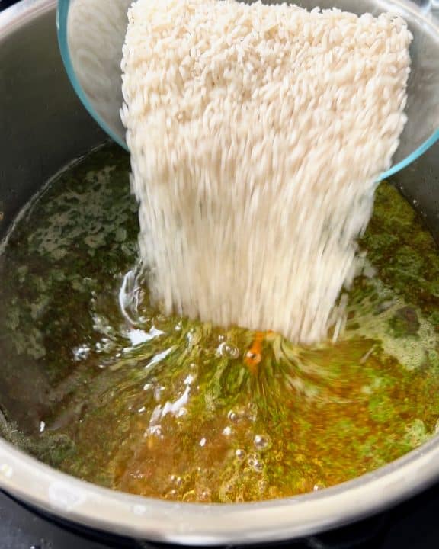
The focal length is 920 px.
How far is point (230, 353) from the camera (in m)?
0.432
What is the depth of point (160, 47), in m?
0.393
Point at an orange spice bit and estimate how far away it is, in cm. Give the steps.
Position in the image: (254, 352)
Edges: (250, 370), (261, 332)
Size in pixels = sqrt((261 - 250)^2 + (370 - 332)^2) = 40 px
True size: about 1.9 cm
Distance = focal length * true size / size in pixels = 920 * 1.9 / 40 = 43.7 cm
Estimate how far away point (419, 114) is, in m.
0.404
